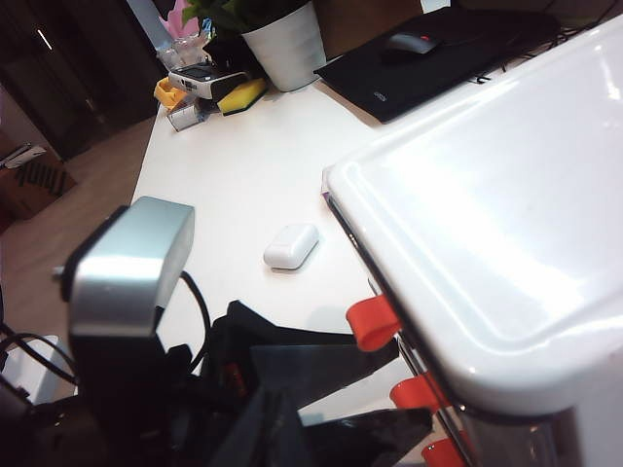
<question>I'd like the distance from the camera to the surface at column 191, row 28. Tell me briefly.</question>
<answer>Roughly 1311 millimetres.</answer>
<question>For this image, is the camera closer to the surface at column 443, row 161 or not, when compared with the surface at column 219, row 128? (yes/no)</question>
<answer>Yes</answer>
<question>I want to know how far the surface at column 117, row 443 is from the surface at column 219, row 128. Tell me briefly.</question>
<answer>Straight line: 832 millimetres.</answer>
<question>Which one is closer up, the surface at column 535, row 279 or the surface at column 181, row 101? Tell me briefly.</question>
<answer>the surface at column 535, row 279</answer>
